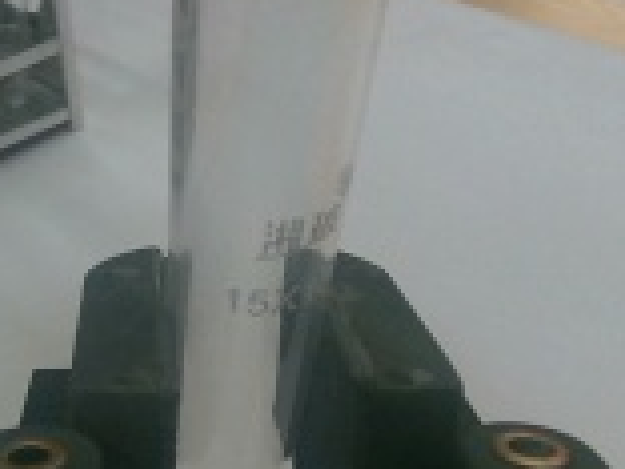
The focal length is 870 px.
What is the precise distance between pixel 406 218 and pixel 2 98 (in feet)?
0.542

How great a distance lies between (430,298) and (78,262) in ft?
0.394

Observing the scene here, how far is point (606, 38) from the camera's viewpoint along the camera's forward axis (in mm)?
491

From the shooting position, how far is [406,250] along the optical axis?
1.027ft

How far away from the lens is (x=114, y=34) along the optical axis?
0.436m

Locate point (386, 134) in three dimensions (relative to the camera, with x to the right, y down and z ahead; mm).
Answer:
(28, -40, 372)

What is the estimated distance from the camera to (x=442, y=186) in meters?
0.344

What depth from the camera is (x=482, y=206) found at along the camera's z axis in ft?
1.103

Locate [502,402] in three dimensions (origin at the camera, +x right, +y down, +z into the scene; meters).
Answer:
(0.054, 0.049, 0.259)

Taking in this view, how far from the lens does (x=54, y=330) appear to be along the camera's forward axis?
27.1 centimetres

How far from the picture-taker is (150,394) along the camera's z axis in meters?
0.063

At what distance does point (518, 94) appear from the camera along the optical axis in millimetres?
403

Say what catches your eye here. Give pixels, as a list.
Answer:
- test tube (270,194)

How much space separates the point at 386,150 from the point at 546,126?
6.8 centimetres
